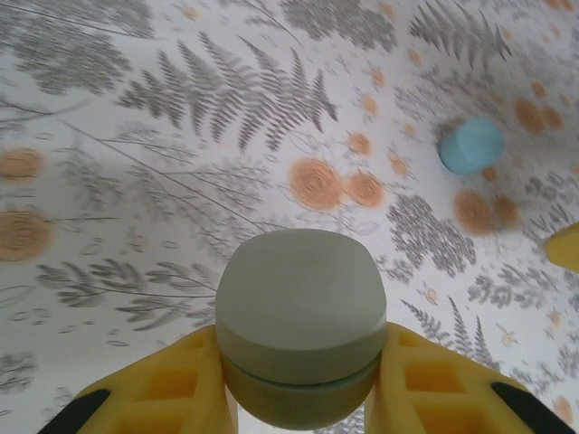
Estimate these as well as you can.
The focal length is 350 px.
Query: Width across the sky-blue rounded block, please. (in mm)
Result: 40 mm.
Query: Width across the pale grey-green oval pod @ (300,303), please. (in mm)
Result: 36 mm.
Query: Distance of the sky-blue rounded block from the lens (mm)?
Result: 291 mm.
